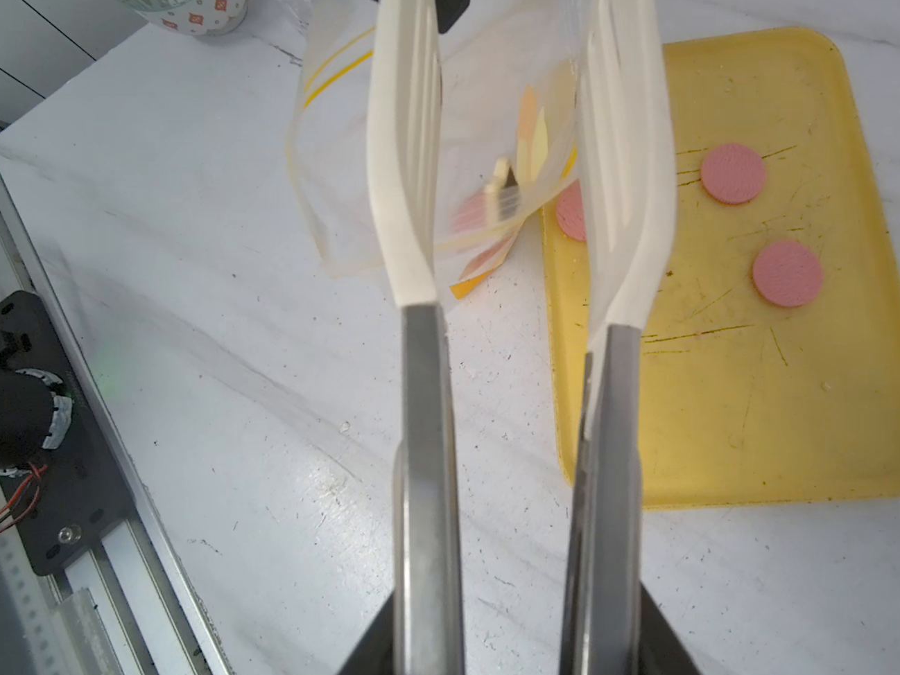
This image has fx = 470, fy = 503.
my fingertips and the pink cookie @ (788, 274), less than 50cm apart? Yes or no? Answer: Yes
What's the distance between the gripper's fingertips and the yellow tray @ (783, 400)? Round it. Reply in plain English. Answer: About 25cm.
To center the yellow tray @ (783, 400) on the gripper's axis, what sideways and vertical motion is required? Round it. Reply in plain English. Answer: You'd move 16cm right and 7cm down.
